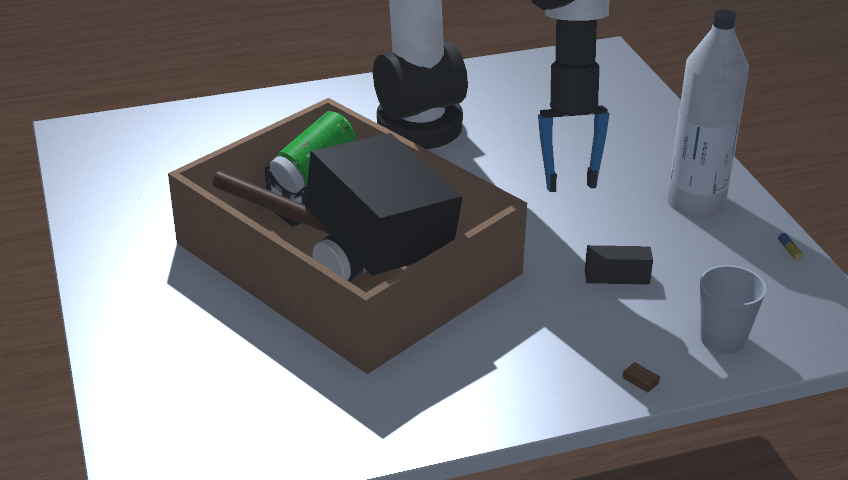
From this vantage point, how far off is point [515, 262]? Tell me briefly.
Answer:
Point [515, 262] sits about 6.0 feet away.
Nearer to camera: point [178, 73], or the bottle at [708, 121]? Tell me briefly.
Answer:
It's the bottle at [708, 121].
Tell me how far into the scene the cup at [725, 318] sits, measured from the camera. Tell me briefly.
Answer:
Roughly 5.5 feet from the viewpoint.
